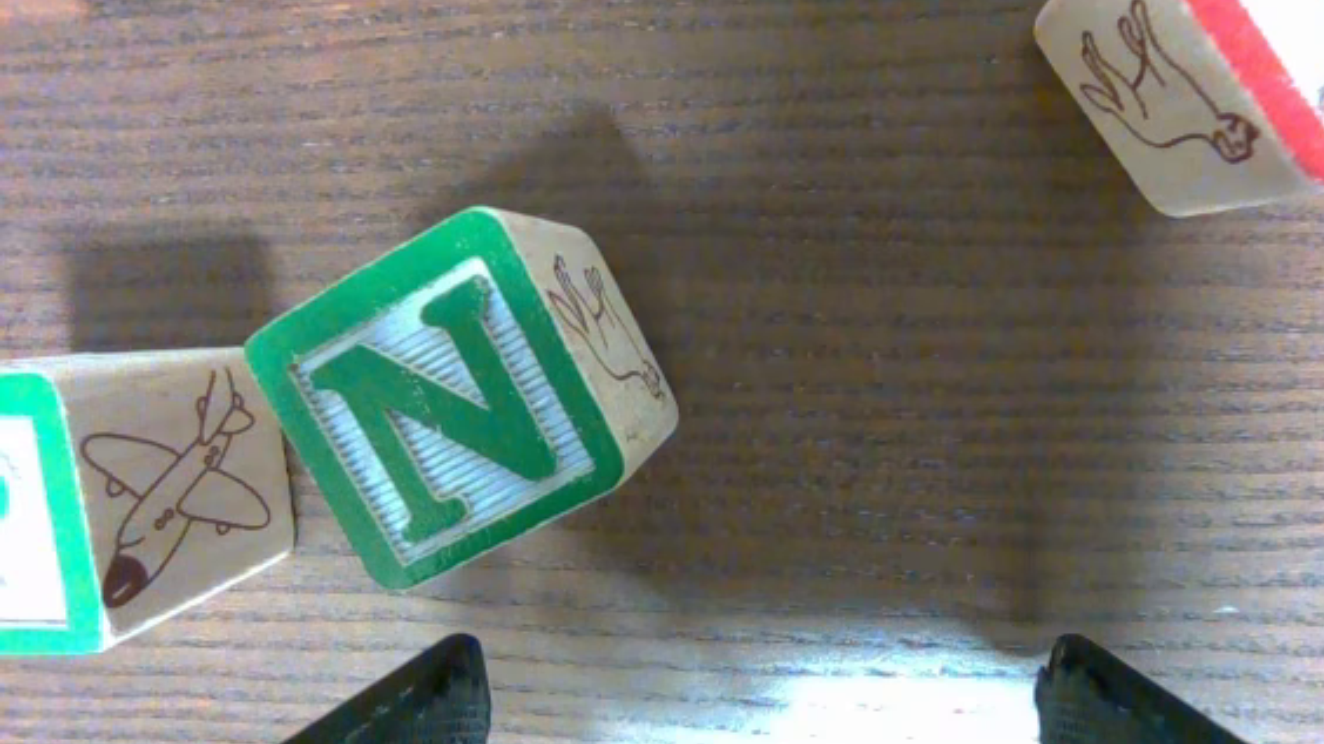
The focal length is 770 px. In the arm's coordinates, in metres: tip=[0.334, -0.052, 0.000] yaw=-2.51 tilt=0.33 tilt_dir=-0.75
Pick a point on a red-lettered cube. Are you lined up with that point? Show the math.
Red-lettered cube: at (1268, 85)
Spot straight below the gripper: (754, 642)
Error right in the picture ~ 0.045 m
Error up in the picture ~ 0.065 m
Picture right, in the arm's axes = (cos(yaw), sin(yaw)) = (cos(-2.51), sin(-2.51)) = (-0.807, -0.590)
Picture up, in the arm's axes = (-sin(yaw), cos(yaw)) = (0.590, -0.807)
Move = error right * picture right + error up * picture up = 0.045 * (-0.807, -0.590) + 0.065 * (0.590, -0.807) = (0.002, -0.079) m
Target = tip + move = (0.334, -0.052) + (0.002, -0.079) = (0.336, -0.131) m
Distance to move = sqrt(0.002**2 + (-0.079)**2) = 0.079 m
Lined up (within 0.02 m)? 0.079 >= 0.02, so no
